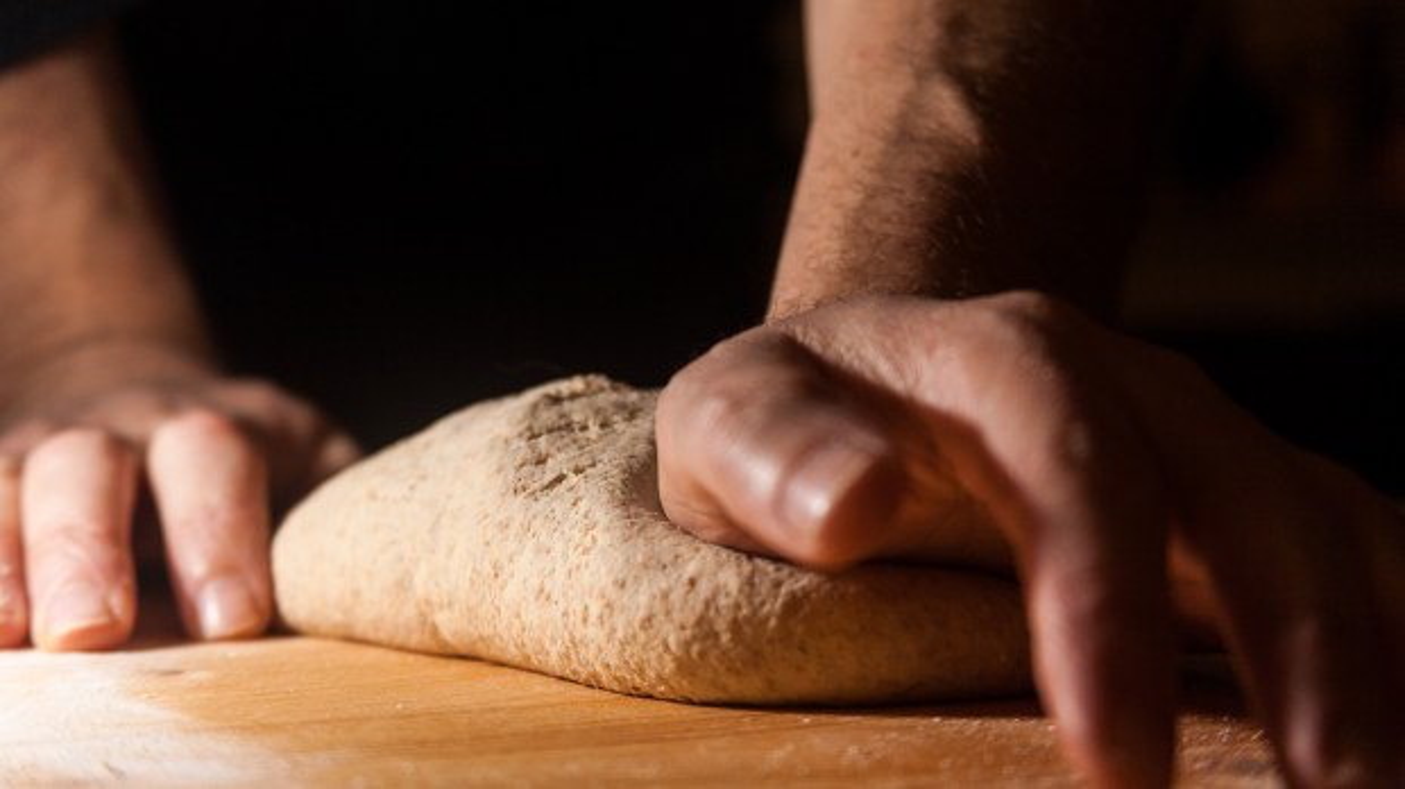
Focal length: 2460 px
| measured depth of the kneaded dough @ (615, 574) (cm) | 65.7 |
